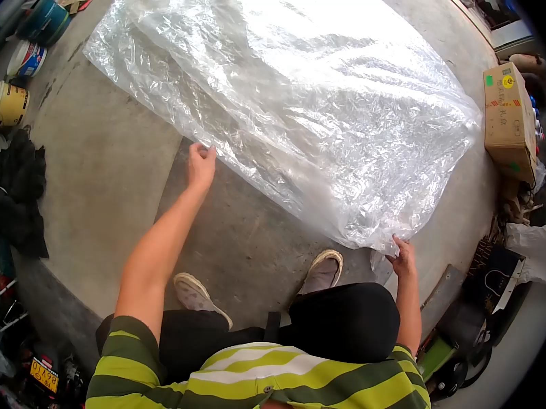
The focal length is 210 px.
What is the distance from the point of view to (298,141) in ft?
1.868

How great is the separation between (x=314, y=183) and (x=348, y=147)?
0.499ft

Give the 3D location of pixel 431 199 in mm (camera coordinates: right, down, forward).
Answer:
(540, -15, 557)

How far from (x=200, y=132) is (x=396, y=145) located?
24.60 inches

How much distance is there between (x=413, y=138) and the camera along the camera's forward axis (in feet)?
1.899

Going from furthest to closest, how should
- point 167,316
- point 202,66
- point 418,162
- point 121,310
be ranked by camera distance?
point 418,162
point 202,66
point 167,316
point 121,310

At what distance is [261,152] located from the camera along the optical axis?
22.65 inches

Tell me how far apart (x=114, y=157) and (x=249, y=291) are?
2.191 ft

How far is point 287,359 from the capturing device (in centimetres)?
26.1

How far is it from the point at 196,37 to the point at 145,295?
2.375ft

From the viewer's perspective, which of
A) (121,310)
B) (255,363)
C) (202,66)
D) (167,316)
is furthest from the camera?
(202,66)

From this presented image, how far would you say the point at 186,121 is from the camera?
537 millimetres

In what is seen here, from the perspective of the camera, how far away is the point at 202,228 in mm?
613

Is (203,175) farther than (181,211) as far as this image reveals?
Yes

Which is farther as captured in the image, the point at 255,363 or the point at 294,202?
the point at 294,202

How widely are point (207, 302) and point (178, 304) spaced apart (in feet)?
0.486

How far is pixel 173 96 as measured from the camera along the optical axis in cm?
53.1

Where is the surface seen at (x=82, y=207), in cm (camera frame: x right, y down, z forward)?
(-78.8, 1.6, 59.8)

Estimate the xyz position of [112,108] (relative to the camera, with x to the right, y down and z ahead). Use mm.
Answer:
(-575, -350, 532)

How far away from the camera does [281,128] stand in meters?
0.562

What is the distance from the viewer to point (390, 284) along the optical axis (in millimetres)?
669

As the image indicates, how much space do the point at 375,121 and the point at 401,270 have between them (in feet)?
1.465
